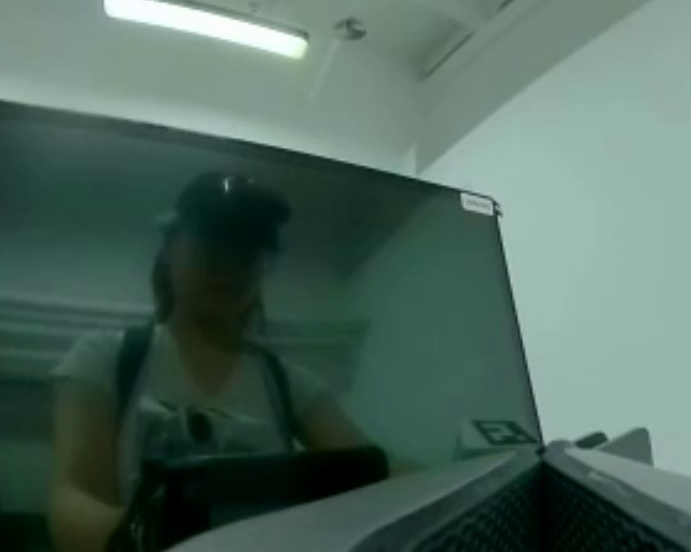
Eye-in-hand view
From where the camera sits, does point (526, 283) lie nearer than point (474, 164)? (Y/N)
Y.
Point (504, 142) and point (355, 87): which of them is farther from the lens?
point (355, 87)
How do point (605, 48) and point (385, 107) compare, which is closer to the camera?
point (605, 48)
